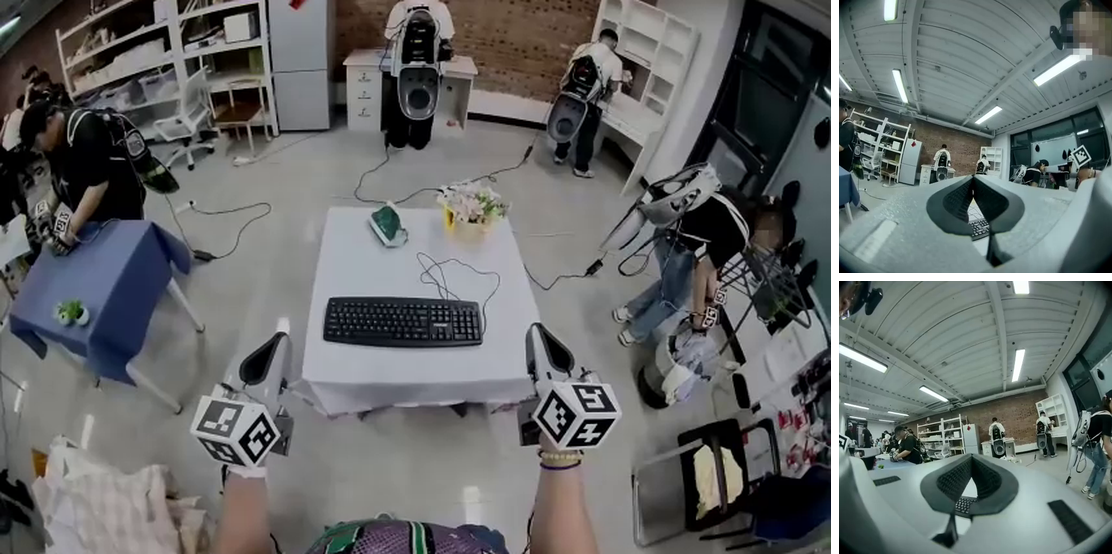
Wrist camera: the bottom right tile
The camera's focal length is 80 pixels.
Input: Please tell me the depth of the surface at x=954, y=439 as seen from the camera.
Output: 332.3 centimeters.
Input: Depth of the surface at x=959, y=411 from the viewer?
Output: 416.9 centimeters.
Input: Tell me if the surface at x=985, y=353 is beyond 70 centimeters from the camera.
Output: Yes.
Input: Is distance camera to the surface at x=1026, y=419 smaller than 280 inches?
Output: Yes.
